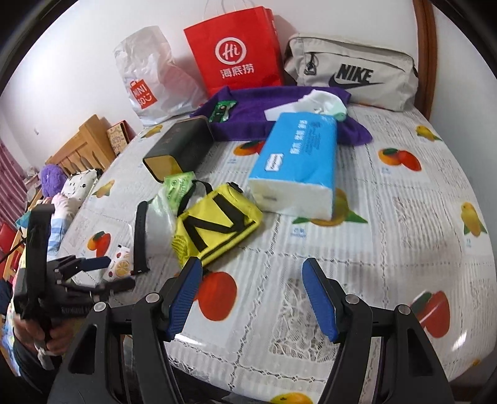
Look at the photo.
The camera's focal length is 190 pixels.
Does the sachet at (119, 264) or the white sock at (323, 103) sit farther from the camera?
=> the white sock
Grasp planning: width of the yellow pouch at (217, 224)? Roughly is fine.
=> 10 centimetres
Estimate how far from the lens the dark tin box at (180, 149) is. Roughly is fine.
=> 27 centimetres
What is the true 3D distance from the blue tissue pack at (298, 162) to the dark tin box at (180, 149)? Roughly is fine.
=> 18 centimetres
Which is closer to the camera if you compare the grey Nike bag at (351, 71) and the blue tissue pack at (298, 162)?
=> the blue tissue pack
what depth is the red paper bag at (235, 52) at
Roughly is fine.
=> 38 centimetres
